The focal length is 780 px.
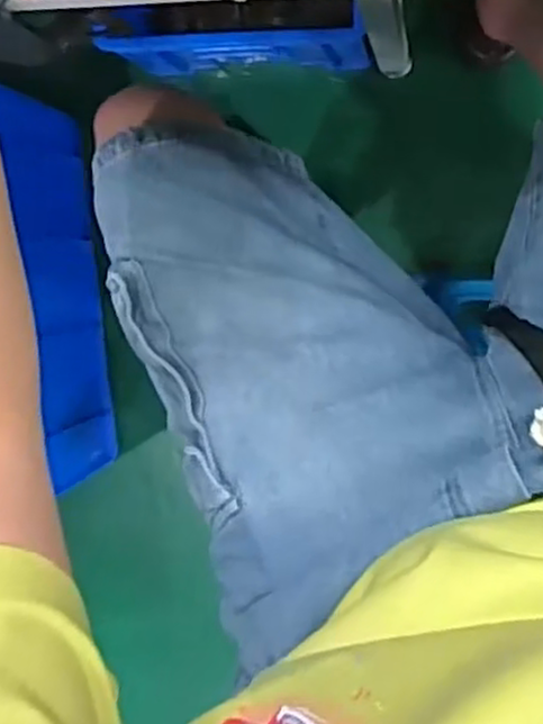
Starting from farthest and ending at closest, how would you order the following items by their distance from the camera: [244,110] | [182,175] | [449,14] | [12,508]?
1. [244,110]
2. [449,14]
3. [182,175]
4. [12,508]

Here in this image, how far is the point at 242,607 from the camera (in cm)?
53.3

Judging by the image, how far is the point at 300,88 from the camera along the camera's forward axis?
3.639 ft

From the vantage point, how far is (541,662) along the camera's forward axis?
296 mm

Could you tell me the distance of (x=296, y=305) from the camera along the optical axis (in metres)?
0.54

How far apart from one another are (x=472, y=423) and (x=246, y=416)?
5.73 inches

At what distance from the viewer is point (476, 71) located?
39.87 inches

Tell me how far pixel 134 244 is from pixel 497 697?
0.40 m

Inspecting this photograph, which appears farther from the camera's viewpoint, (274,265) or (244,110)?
(244,110)

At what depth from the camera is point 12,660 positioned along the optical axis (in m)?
0.33

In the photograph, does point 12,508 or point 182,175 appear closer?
point 12,508

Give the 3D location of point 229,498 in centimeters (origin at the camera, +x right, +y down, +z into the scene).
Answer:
(-2.3, 8.1, 52.3)

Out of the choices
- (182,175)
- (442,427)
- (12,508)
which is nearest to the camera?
(12,508)

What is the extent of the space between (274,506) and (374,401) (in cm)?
8.9

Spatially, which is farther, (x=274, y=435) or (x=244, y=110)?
(x=244, y=110)

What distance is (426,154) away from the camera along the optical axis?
1086 mm

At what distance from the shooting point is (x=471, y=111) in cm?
103.9

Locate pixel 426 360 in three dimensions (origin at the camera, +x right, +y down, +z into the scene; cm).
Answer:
(10.7, -0.3, 53.6)

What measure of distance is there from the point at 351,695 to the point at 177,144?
388 millimetres

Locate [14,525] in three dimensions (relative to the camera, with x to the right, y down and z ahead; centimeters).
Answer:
(-11.4, 6.9, 39.3)

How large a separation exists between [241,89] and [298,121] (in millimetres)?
98

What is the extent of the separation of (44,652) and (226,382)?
229mm

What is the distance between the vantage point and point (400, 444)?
504mm
